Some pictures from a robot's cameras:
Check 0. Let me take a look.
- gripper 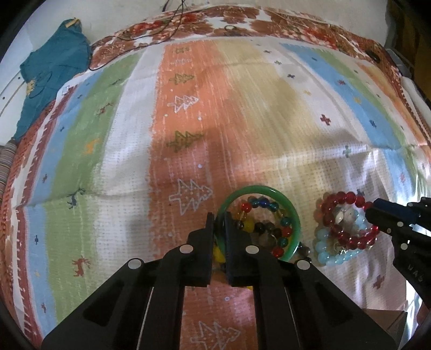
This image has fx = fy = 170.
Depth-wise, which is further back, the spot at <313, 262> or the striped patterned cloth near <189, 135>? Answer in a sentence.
The striped patterned cloth near <189, 135> is further.

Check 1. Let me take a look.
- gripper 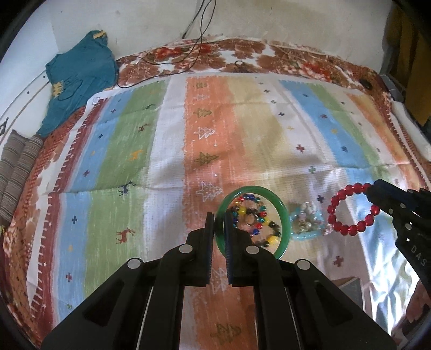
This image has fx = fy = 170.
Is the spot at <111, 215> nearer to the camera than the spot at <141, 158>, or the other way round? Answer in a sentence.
The spot at <111, 215> sits closer.

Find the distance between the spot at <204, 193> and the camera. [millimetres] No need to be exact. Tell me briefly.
About 260 millimeters from the camera.

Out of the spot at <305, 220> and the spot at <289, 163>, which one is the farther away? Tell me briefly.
Farther: the spot at <289, 163>

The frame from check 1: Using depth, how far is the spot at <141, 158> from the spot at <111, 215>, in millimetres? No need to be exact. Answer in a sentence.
It's about 122 millimeters.

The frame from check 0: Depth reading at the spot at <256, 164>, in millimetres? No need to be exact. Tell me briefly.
About 162 millimeters from the camera.

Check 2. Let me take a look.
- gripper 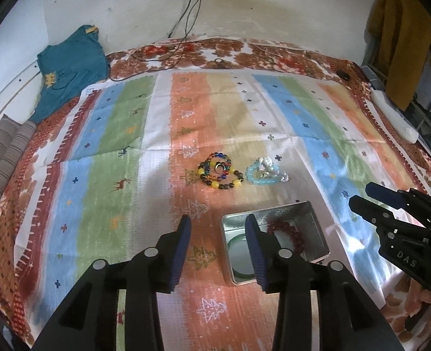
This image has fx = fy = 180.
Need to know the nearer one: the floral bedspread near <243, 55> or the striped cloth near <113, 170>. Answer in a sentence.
The striped cloth is nearer the lens.

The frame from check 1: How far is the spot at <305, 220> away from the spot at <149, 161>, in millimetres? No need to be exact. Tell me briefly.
Roughly 289 millimeters.

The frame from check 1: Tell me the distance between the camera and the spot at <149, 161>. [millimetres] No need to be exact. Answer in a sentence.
It's about 287 millimeters away.

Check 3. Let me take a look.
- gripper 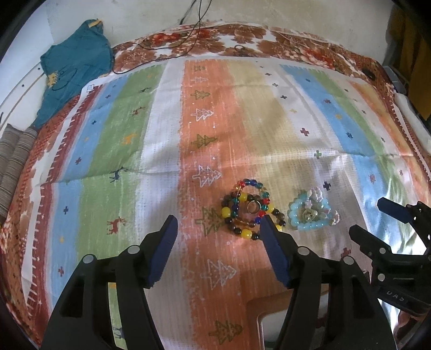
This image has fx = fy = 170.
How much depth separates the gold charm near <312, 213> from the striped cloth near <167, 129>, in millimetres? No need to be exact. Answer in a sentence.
I'd say 72 millimeters.

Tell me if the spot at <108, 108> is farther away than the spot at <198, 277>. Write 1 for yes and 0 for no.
1

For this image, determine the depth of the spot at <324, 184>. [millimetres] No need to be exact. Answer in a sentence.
I'd say 228 millimeters.

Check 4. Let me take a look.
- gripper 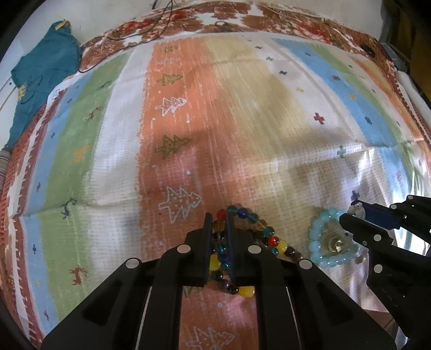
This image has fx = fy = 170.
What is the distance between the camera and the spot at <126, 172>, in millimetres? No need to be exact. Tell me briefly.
Roughly 158 millimeters.

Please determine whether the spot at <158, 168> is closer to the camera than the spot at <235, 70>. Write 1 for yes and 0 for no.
1

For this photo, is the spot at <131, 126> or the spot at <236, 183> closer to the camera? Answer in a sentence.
The spot at <236, 183> is nearer.

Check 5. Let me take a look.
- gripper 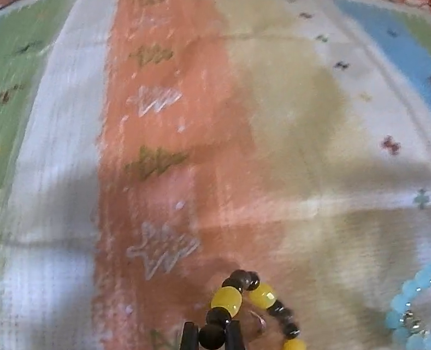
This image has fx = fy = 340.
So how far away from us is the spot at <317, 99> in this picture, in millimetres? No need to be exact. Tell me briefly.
284 millimeters or so.

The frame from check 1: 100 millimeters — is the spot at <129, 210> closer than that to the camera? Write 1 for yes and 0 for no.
0

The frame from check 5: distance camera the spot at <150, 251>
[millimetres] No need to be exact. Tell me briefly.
Around 191 millimeters.

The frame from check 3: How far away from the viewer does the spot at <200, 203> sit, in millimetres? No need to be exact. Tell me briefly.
Somewhere near 219 millimeters.

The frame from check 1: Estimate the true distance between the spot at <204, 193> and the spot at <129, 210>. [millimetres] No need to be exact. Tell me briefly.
Straight line: 127 millimeters.

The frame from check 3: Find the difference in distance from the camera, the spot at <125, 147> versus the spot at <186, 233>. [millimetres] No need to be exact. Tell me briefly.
Close to 64 millimeters.

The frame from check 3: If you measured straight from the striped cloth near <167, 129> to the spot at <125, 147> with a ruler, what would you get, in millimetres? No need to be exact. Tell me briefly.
Around 83 millimeters.

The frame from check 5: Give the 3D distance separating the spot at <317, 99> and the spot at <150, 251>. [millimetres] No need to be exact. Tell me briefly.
Straight line: 195 millimeters.

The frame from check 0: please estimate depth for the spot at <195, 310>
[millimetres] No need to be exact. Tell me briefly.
About 104 millimeters from the camera.

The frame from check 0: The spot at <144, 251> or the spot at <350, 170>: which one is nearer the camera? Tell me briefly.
the spot at <144, 251>

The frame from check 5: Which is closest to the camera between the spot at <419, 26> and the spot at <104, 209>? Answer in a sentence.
The spot at <104, 209> is closer.

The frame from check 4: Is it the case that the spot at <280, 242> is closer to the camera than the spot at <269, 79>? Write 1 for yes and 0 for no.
1

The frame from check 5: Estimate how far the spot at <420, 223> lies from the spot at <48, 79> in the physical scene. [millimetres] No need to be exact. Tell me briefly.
About 338 millimeters apart.

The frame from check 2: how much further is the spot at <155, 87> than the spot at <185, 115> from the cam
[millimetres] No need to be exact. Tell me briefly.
79 millimeters.

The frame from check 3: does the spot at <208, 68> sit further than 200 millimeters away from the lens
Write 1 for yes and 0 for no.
1

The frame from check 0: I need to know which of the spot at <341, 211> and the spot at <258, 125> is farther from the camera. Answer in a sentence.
The spot at <258, 125> is farther.

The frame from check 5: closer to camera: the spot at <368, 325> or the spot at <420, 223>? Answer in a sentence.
The spot at <368, 325> is the nearer one.

